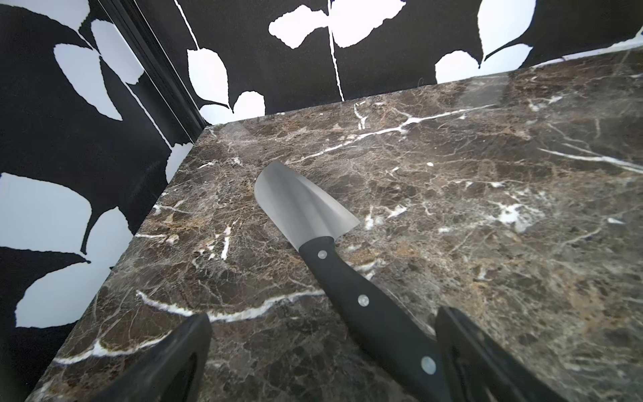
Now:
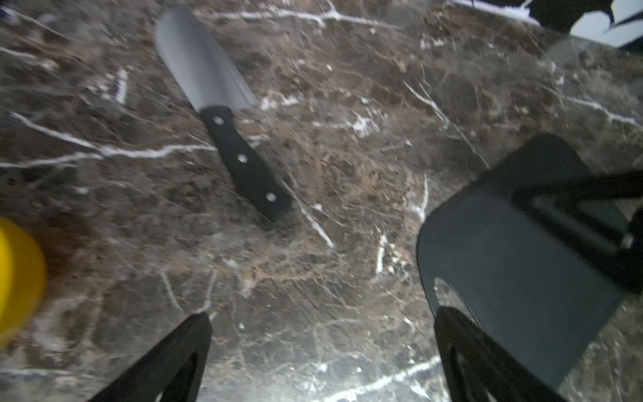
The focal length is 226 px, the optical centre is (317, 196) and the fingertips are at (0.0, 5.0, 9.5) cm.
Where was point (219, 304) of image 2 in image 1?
out of view
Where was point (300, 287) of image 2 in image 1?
out of view
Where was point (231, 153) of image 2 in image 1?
[347, 296]
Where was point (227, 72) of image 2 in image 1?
[321, 202]
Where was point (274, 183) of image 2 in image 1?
[421, 335]
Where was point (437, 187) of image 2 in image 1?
out of view
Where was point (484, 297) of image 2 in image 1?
out of view
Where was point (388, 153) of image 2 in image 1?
[588, 244]
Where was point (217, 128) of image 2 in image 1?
[321, 264]
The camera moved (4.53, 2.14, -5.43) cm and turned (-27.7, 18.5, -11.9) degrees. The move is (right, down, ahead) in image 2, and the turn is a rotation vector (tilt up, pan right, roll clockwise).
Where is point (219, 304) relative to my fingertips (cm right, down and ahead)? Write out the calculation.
Same point in image 1: out of view, so can't triangulate
Depth ≈ 20.3 cm
Right of the camera ≈ -8.8 cm
Down from the camera ≈ 9.1 cm
Offset = (right, down, depth) − fingertips = (-8.8, 9.1, 20.3) − (0.0, 5.0, 9.5) = (-8.8, 4.1, 10.8) cm
Would the fingertips close on that exact spot? no
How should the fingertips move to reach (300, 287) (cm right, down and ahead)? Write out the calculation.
Same point in image 1: out of view, so can't triangulate
Depth ≈ 21.8 cm
Right of the camera ≈ -1.6 cm
Down from the camera ≈ 8.2 cm
Offset = (right, down, depth) − fingertips = (-1.6, 8.2, 21.8) − (0.0, 5.0, 9.5) = (-1.6, 3.2, 12.3) cm
Would the fingertips close on that exact spot? no
